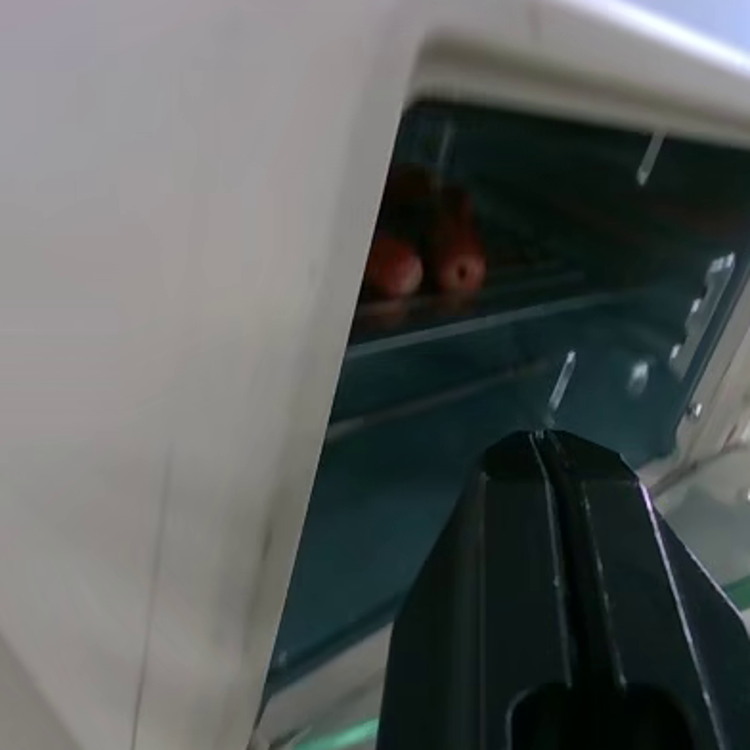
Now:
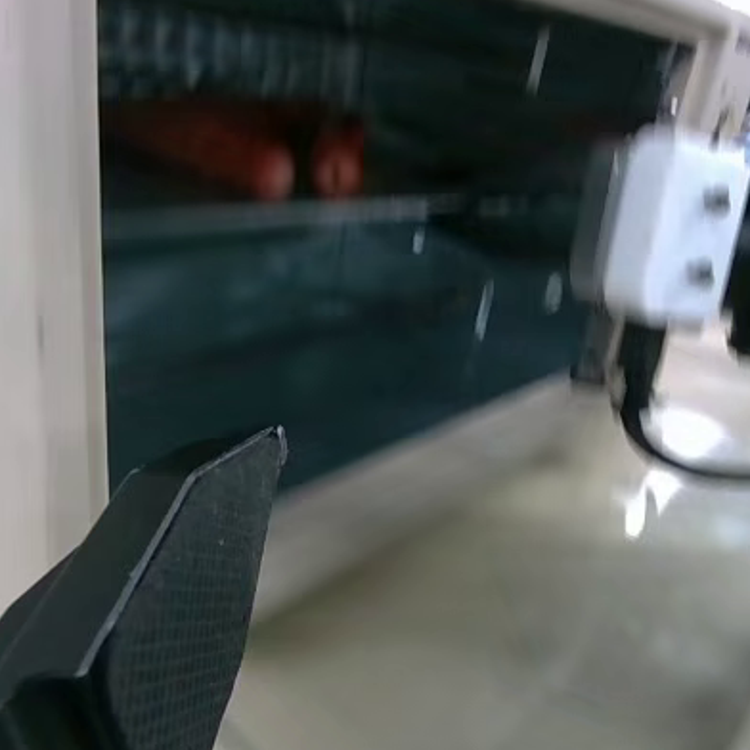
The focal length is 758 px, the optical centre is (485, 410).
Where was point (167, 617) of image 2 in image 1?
on the gripper
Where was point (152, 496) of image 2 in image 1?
on the gripper
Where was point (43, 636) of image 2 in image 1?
on the gripper
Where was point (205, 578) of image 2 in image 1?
on the gripper
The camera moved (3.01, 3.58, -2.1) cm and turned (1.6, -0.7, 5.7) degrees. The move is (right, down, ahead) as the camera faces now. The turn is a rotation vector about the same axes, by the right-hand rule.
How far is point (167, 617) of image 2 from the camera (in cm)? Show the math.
Same point in image 1: it moves with the camera, so can't triangulate
Depth ≈ 6.6 cm
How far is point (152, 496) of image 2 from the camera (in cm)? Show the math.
Same point in image 1: it moves with the camera, so can't triangulate
Depth ≈ 7.2 cm
